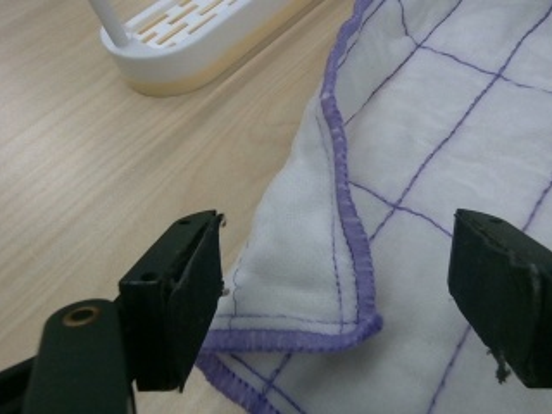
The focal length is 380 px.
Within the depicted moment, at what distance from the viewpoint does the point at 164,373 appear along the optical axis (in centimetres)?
7.0

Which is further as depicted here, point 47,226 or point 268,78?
point 268,78

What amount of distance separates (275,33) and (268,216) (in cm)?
13.8

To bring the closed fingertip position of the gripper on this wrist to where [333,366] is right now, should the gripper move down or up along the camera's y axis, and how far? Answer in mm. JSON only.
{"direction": "down", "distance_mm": 44}

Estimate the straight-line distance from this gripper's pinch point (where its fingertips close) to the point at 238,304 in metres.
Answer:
0.037

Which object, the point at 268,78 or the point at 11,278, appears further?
the point at 268,78

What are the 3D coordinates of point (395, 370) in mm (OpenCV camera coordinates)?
(38, 52, 115)

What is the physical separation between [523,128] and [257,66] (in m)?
0.135

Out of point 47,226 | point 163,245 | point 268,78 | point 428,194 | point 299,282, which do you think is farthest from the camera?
point 268,78

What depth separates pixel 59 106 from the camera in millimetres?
215

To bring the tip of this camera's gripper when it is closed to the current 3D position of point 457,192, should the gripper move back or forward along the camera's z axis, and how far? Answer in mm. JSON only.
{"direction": "forward", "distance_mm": 31}

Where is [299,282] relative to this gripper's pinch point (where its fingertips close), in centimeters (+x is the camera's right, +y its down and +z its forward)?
(-1.2, 1.5, 0.1)

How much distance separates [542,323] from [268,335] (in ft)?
0.226

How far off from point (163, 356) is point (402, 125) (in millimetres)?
140

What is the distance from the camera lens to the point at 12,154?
7.88 inches

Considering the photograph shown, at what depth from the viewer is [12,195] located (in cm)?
18.4

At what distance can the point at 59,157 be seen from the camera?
194 millimetres

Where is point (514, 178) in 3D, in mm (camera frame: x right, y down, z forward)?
(96, -11, 142)

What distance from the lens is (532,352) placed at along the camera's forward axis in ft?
0.211

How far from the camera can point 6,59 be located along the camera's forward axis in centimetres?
25.0

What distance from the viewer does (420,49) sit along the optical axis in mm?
191

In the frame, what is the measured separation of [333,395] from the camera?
0.115 m

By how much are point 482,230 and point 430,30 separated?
0.159 m

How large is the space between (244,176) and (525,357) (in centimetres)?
12.5

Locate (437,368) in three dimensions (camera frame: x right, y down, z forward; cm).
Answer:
(5.1, 5.1, 11.3)

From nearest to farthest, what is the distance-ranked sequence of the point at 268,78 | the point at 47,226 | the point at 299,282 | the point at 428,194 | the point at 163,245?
the point at 163,245 < the point at 299,282 < the point at 428,194 < the point at 47,226 < the point at 268,78

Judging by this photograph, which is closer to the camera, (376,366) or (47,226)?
(376,366)
